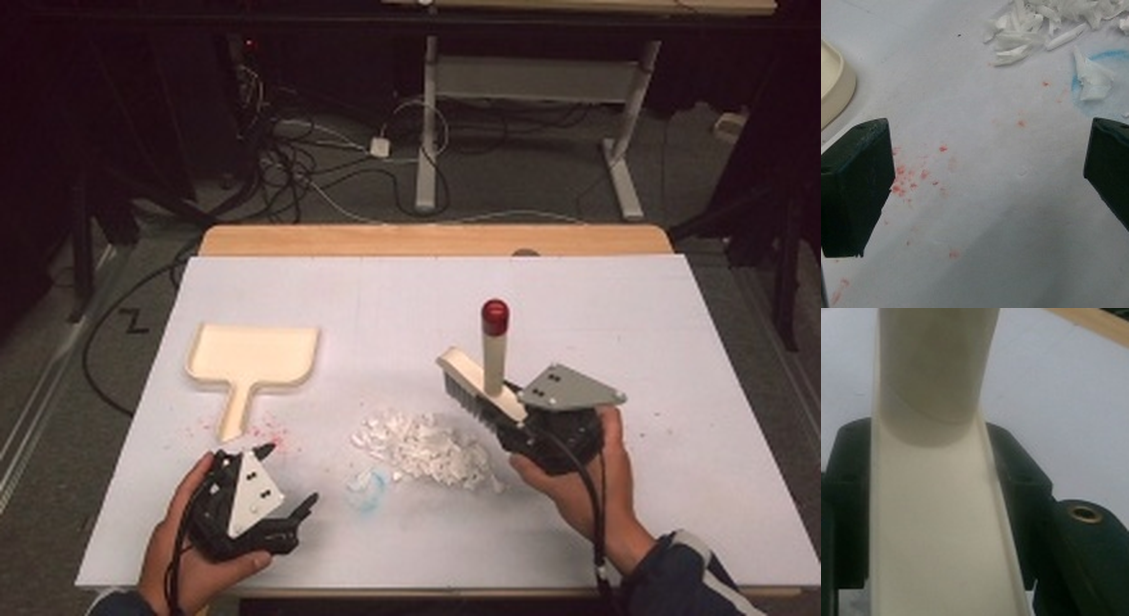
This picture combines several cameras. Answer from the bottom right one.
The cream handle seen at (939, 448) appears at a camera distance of 92 millimetres.
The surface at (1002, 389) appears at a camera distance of 305 millimetres.
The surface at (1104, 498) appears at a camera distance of 262 millimetres.
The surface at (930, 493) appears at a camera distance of 82 millimetres.
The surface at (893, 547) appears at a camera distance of 72 millimetres.
